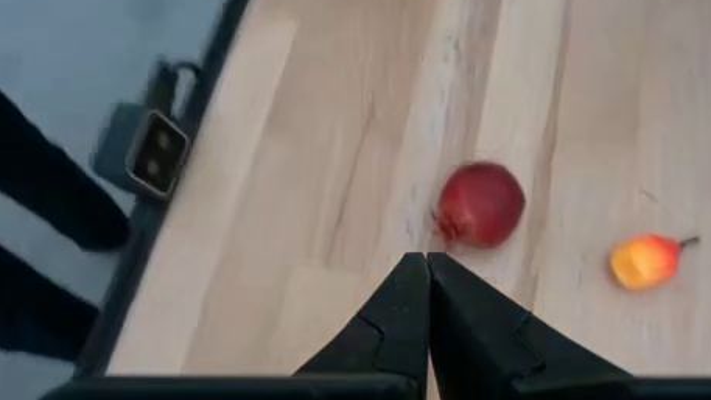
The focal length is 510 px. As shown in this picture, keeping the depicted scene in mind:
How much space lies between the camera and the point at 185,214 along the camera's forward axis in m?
0.33

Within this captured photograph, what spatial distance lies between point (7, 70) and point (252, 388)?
1.88 metres

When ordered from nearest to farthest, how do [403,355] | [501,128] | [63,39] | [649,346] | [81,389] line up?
[81,389] → [403,355] → [649,346] → [501,128] → [63,39]

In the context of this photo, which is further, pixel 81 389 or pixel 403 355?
pixel 403 355

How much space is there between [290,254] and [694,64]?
0.28 m

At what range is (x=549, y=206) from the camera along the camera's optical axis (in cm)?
29.2

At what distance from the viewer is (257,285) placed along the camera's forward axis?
0.997 feet

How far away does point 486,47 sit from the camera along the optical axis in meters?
0.33

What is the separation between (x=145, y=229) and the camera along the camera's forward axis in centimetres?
32.7

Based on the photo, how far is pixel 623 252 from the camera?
0.853 feet

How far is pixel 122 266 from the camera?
0.32 metres

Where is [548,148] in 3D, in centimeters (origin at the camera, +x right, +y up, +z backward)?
(11.9, 3.2, -30.4)

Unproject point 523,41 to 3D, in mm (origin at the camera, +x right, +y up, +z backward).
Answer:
(114, 107, -331)

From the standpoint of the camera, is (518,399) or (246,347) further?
(246,347)

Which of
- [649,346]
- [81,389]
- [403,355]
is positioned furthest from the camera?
[649,346]

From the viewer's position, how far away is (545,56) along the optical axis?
0.33 m

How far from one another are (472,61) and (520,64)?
32 mm

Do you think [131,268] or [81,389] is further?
[131,268]

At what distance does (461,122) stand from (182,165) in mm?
184

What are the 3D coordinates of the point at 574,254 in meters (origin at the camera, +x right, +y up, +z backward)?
(0.125, -0.031, -0.281)

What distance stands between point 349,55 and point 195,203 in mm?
145

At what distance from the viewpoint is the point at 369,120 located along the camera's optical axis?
32.9 centimetres

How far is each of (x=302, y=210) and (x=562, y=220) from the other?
0.16m
